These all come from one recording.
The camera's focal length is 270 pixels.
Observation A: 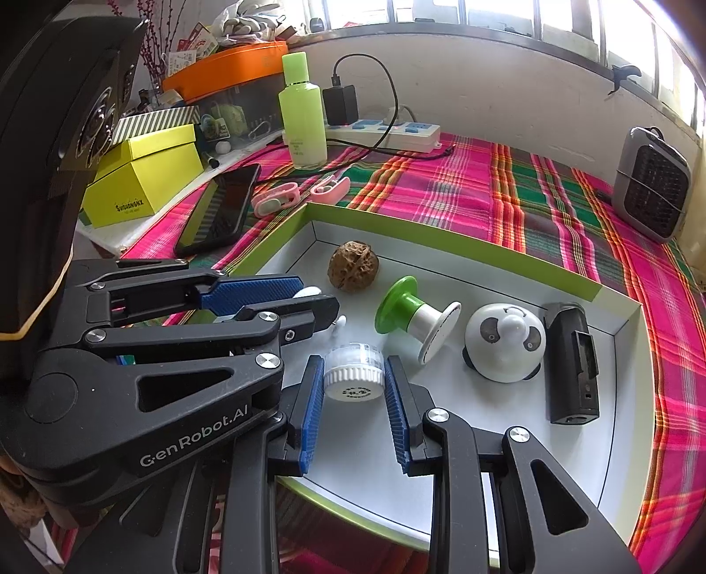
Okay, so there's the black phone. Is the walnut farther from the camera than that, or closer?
closer

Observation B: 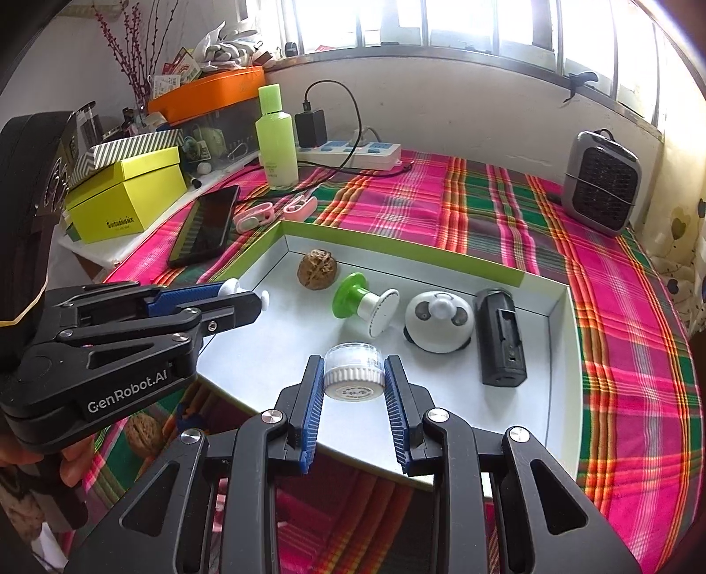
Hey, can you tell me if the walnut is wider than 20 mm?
yep

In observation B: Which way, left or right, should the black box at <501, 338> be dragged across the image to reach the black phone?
left

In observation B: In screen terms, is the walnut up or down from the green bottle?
down

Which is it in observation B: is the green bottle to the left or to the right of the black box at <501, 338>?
left

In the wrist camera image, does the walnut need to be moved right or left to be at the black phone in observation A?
left

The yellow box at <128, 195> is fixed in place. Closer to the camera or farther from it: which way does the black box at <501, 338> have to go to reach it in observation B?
farther

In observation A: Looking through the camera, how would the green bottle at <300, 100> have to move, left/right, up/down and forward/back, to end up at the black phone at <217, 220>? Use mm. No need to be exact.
76 mm to the left / 146 mm down / 6 mm back

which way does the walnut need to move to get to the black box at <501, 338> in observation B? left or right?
right

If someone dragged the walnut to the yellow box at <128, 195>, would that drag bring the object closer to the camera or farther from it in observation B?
farther

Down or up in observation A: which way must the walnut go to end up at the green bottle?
up

